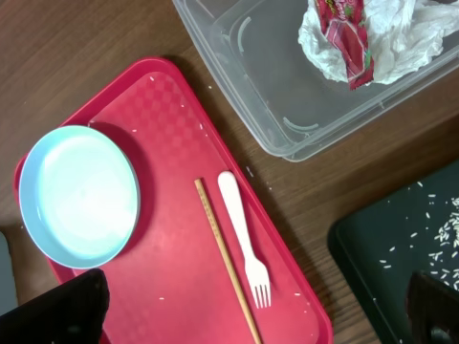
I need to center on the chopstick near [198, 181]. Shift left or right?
left
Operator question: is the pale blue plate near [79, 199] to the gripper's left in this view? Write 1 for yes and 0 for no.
1
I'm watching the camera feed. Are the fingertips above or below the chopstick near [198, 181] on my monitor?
below
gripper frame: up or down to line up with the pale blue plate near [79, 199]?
down
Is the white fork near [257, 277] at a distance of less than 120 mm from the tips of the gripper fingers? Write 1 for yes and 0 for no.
0
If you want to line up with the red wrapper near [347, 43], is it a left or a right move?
right
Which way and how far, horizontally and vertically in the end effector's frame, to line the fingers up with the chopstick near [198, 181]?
7.1 cm left, then 9.4 cm down
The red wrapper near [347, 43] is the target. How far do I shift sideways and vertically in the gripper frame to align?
8.4 cm right, then 6.0 cm up
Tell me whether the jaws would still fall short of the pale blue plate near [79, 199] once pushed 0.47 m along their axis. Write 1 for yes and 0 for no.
0
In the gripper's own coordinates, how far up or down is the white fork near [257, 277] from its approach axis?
18.9 cm down
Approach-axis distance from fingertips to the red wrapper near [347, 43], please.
approx. 24.5 cm
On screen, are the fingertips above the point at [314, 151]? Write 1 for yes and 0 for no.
0
